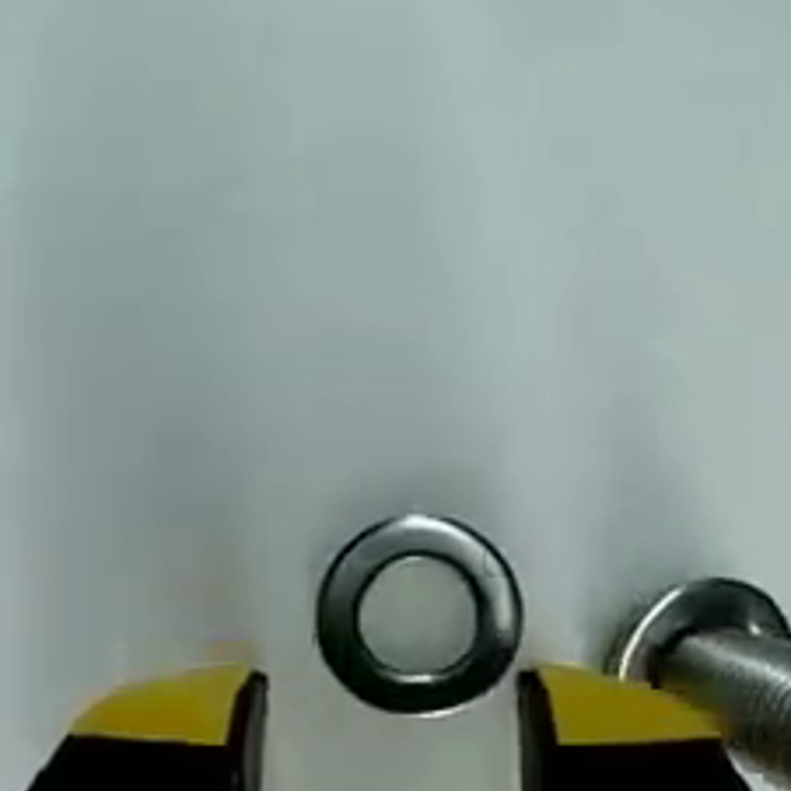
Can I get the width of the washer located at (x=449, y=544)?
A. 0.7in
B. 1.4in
B. 1.4in
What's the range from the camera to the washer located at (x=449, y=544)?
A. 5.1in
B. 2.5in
A. 5.1in
